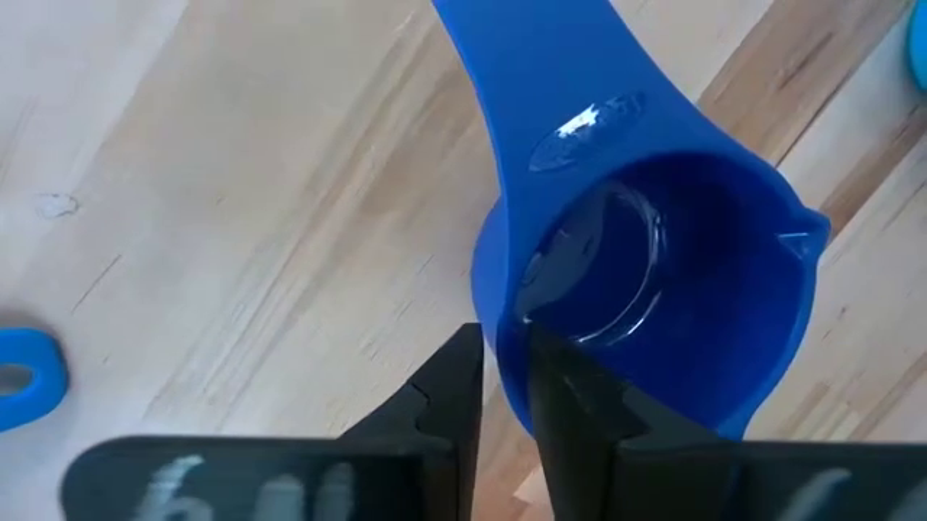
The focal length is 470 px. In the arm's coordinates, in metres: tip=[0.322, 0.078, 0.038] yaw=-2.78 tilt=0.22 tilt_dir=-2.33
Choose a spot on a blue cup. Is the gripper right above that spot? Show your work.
Blue cup: pixel (652, 243)
Where the gripper would land: (467, 285)
Gap right in the image: about 0.064 m
Gap up in the image: about 0.013 m
Image right, in the arm's axes = (cos(yaw), sin(yaw)) = (cos(-2.78), sin(-2.78)) = (-0.935, -0.354)
Image up, in the arm's axes = (-sin(yaw), cos(yaw)) = (0.354, -0.935)
Move = gap right * image right + gap up * image up = 0.064 * (-0.935, -0.354) + 0.013 * (0.354, -0.935) = (-0.055, -0.035) m
Target = tip + move = (0.322, 0.078) + (-0.055, -0.035) = (0.267, 0.043) m
Distance to move = sqrt((-0.055)^2 + (-0.035)^2) = 0.065 m
Lined up (within 0.02 m)? 0.065 >= 0.02, so no
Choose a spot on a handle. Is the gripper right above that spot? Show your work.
Handle: pixel (31, 349)
Where the gripper would land: (467, 285)
Gap right in the image: about -0.126 m
Gap up in the image: about -0.009 m
Image right, in the arm's axes = (cos(yaw), sin(yaw)) = (cos(-2.78), sin(-2.78)) = (-0.935, -0.354)
Image up, in the arm's axes = (-sin(yaw), cos(yaw)) = (0.354, -0.935)
Move = gap right * image right + gap up * image up = -0.126 * (-0.935, -0.354) + (-0.009) * (0.354, -0.935) = (0.115, 0.053) m
Target = tip + move = (0.322, 0.078) + (0.115, 0.053) = (0.437, 0.131) m
Distance to move = sqrt(0.115^2 + 0.053^2) = 0.127 m
Lined up (within 0.02 m)? 0.127 >= 0.02, so no
